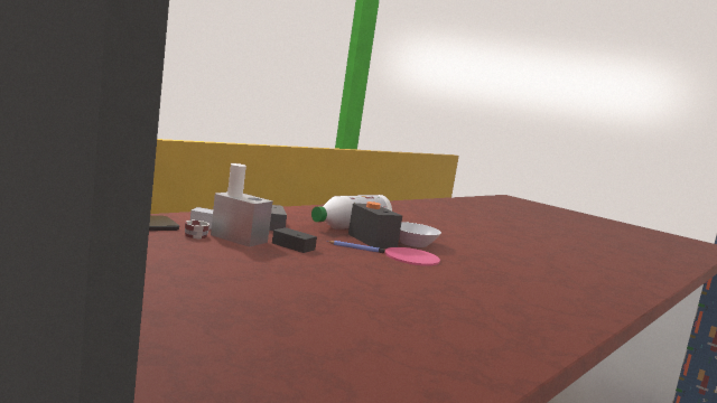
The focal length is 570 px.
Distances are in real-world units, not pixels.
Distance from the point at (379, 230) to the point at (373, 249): 42 mm
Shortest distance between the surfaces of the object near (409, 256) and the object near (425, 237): 23 mm
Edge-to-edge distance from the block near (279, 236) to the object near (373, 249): 55 mm
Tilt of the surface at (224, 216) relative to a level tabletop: 90°
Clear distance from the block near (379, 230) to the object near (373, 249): 19 mm
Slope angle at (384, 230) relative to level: 90°
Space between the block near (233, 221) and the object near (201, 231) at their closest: 6 mm
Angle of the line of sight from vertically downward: 80°
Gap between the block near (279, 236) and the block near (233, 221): 8 mm
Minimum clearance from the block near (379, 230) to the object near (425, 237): 11 mm
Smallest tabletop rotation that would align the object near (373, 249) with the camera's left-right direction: 6°
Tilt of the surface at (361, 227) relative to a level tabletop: 90°
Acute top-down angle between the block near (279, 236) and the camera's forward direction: 62°
